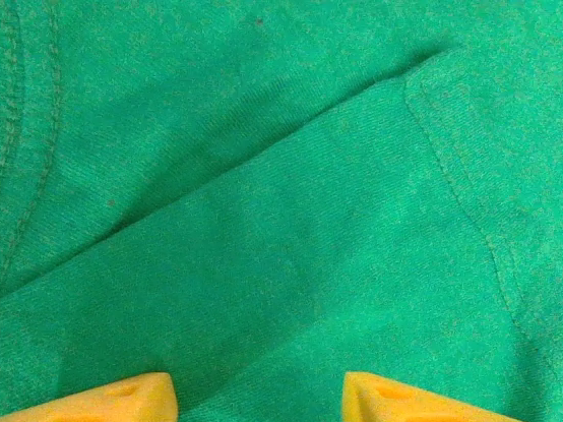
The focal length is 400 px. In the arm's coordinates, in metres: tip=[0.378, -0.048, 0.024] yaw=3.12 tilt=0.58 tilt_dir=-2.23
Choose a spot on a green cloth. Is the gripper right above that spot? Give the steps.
Green cloth: at (255, 200)
Going straight down, the gripper lands at: (247, 387)
Offset right in the image: about 0.003 m
Offset up in the image: about 0.046 m
Image right, in the arm's axes = (cos(yaw), sin(yaw)) = (cos(3.12), sin(3.12)) = (-1.000, 0.022)
Image up, in the arm's axes = (-sin(yaw), cos(yaw)) = (-0.022, -1.000)
Move = offset right * image right + offset up * image up = 0.003 * (-1.000, 0.022) + 0.046 * (-0.022, -1.000) = (-0.004, -0.046) m
Target = tip + move = (0.378, -0.048) + (-0.004, -0.046) = (0.374, -0.094) m
Distance to move = sqrt((-0.004)^2 + (-0.046)^2) = 0.046 m
Lined up (within 0.02 m)? 0.046 >= 0.02, so no
